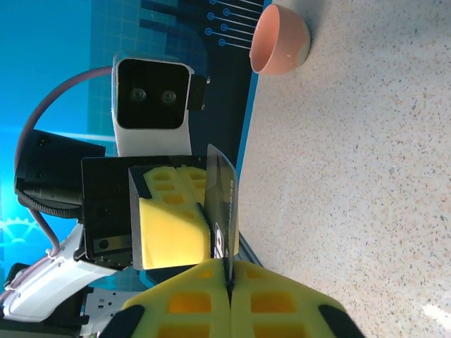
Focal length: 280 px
Camera frame question: should the TCP go up or down to point at the thin credit card?
=> up
Could you tell me how far to the left or right the thin credit card is from the fingers? In meters, please.
=> left 0.003 metres
Along the viewing direction, how far away is the thin credit card? In meters, please.
=> 0.090 metres
